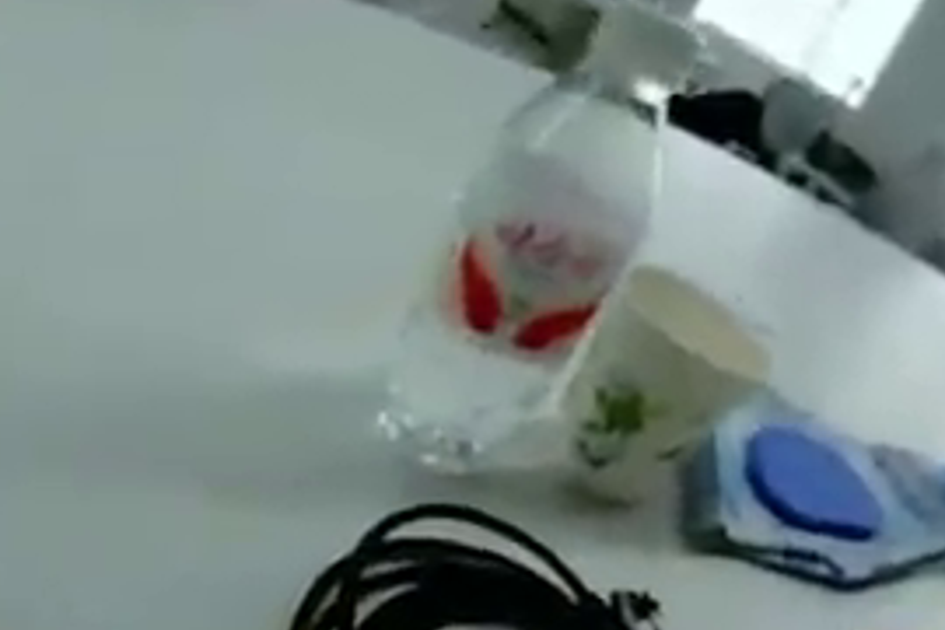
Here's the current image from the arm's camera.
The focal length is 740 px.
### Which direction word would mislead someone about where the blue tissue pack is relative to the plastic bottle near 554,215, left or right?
left

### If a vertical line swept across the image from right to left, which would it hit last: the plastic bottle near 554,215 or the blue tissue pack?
the plastic bottle

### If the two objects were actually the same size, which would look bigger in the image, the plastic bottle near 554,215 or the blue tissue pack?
the plastic bottle

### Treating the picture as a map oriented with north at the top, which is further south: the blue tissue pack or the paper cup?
the blue tissue pack

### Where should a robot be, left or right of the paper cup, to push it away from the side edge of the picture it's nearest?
right

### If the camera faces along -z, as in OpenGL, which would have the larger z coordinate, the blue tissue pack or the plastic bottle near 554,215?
the plastic bottle

